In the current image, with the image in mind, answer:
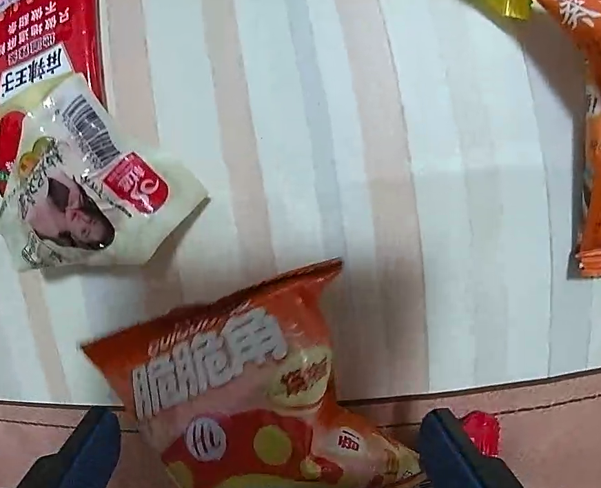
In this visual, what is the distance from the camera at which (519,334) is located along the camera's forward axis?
0.446ft

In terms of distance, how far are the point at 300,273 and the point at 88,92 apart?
0.332 feet

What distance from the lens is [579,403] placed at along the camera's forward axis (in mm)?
137

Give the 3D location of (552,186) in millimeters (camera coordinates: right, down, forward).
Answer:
(87, -22, 127)

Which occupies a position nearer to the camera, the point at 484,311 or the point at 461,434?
the point at 461,434

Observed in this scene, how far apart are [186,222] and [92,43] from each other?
0.265ft

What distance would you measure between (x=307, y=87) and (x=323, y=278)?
0.204 ft

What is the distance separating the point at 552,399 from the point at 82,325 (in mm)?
192

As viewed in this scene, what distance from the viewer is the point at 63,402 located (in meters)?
0.159

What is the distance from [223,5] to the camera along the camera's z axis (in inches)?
5.19

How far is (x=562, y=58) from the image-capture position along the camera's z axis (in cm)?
12.0

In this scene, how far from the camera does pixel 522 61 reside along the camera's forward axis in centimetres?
12.3

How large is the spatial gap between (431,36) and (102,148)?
118 millimetres

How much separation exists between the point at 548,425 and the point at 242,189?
15.0cm

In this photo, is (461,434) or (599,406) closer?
(461,434)

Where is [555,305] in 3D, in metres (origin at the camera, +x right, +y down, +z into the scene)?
(0.092, 0.019, 0.133)

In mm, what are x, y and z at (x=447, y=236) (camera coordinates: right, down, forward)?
(48, -3, 134)

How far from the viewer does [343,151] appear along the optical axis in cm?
13.5

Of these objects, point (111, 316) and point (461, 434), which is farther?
point (111, 316)

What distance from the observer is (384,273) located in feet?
0.454

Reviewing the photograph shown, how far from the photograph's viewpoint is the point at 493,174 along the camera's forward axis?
0.130 metres
